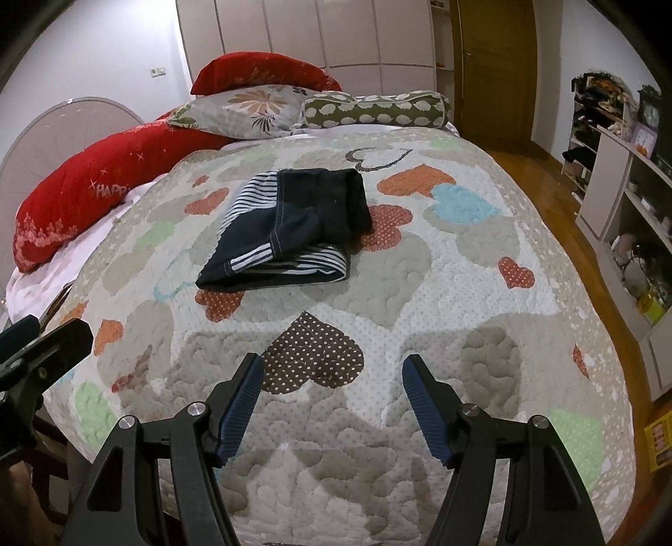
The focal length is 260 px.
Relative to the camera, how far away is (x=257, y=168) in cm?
46.4

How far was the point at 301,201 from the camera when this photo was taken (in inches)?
10.27

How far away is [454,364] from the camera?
0.540 feet

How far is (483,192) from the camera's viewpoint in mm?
300

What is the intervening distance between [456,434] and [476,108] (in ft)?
9.534

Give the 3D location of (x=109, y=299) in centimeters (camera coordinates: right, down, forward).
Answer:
(-31.9, 1.4, 26.7)

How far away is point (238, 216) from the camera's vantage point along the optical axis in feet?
0.790

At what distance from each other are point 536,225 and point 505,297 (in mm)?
171

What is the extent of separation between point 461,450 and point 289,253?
0.189 meters

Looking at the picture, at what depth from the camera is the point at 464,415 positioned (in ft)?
0.226

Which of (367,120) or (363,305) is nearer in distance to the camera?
(363,305)

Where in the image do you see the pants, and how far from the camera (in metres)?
[290, 227], 0.219 metres

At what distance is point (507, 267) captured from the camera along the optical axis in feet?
0.714

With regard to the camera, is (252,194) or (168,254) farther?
(168,254)

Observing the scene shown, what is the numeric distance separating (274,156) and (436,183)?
0.339m

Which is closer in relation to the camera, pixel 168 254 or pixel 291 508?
pixel 291 508

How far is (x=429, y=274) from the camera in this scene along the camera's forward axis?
0.738 ft

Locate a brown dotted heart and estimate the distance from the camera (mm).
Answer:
[315, 357], 184 mm

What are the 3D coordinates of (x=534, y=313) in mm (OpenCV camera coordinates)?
(183, 21, 180)
